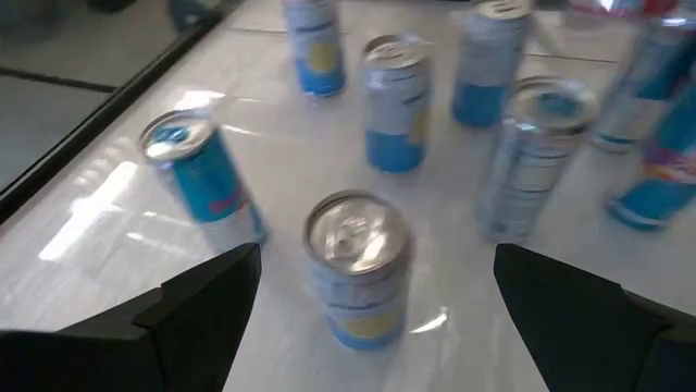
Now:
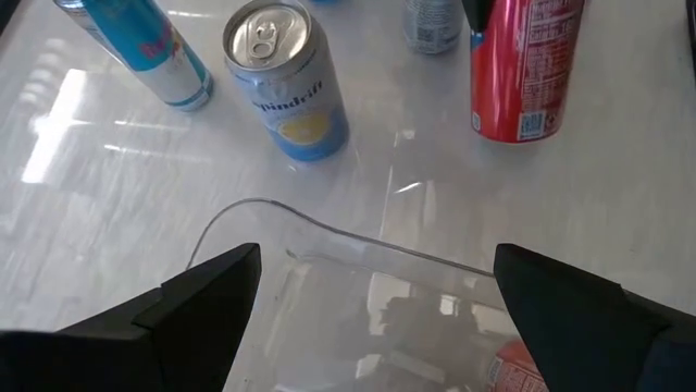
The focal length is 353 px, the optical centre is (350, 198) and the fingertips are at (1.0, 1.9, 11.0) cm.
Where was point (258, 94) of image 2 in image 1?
[331, 293]
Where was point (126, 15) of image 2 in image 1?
[207, 177]
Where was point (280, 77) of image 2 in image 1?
[360, 283]
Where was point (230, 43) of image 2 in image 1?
[311, 229]
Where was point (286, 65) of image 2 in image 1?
[371, 274]
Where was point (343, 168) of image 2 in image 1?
[395, 362]
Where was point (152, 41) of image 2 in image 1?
[222, 199]
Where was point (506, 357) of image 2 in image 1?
out of view
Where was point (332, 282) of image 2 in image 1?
out of view
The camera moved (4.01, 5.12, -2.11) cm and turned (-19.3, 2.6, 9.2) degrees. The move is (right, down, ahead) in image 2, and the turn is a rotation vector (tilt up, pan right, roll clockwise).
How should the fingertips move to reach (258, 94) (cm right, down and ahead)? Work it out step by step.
Match in image 1: (331, 293)
Lens distortion: small
Without the rotation = (331, 293) rotated by (19.3, -2.6, -9.2) degrees = (321, 175)
Disparity in y = 175 - 94 = 81 px
Pixels from centre = 175 - 198 = -23 px
Depth = (focal length × move down - pixels from centre × move ahead) / disparity = (353 × 5.12 - (-23) × (-2.11)) / 81 = (1807.36 - 48.53) / 81 = 1758.83 / 81 = 21.7 cm
Right of the camera = (x - centre x) × depth / focal length = (258 - 350) × 21.7 / 353 = -5.7 cm
Down from the camera = (y - centre y) × depth / focal length = (94 - 198) × 21.7 / 353 = -6.4 cm
Offset = (right, down, depth) - fingertips = (-5.7, -6.4, 21.7) - (1.0, 1.9, 11.0) = (-6.7, -8.3, 10.7) cm
Between the fingers? no
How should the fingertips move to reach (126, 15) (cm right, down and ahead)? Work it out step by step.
Match in image 1: (207, 177)
Lens distortion: small
Without the rotation = (207, 177) rotated by (19.3, -2.6, -9.2) degrees = (165, 77)
Disparity in y = 77 - 15 = 62 px
Pixels from centre = 77 - 198 = -121 px
Depth = (focal length × move down - pixels from centre × move ahead) / disparity = (353 × 5.12 - (-121) × (-2.11)) / 62 = (1807.36 - 255.31) / 62 = 1552.05 / 62 = 25.0 cm
Right of the camera ≈ -16.1 cm
Down from the camera ≈ -13.1 cm
Offset = (right, down, depth) - fingertips = (-16.1, -13.1, 25.0) - (1.0, 1.9, 11.0) = (-17.1, -15.0, 14.0) cm
Between the fingers? no
